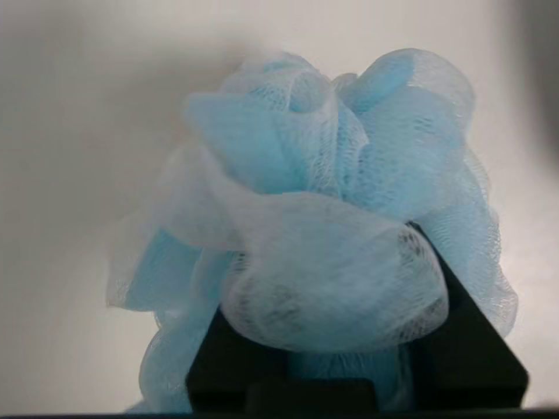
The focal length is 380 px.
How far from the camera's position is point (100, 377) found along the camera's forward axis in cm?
25.9

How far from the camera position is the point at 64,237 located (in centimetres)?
24.7

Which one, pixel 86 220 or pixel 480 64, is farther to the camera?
pixel 86 220

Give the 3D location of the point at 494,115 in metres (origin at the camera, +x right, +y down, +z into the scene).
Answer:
(0.130, -0.057, 0.219)

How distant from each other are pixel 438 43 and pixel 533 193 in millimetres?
109

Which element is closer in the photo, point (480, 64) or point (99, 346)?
point (480, 64)

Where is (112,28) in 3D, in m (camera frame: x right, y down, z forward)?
(-0.101, -0.109, 0.229)

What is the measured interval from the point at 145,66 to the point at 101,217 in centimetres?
9.8

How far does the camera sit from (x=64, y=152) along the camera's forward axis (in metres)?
0.24

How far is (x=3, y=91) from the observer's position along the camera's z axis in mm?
238

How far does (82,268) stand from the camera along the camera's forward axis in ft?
0.81

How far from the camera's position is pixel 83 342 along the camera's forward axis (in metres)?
0.26

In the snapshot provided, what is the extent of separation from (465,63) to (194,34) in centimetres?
16.3

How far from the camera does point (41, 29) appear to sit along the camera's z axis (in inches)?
9.15

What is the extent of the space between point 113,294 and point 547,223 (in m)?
0.28

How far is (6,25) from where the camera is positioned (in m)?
0.23

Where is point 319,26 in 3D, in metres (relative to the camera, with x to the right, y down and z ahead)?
(0.024, -0.109, 0.221)

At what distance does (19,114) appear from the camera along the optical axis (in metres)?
0.24

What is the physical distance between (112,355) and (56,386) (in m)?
0.05

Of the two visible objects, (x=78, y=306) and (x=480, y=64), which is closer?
(x=480, y=64)

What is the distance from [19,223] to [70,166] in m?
0.05
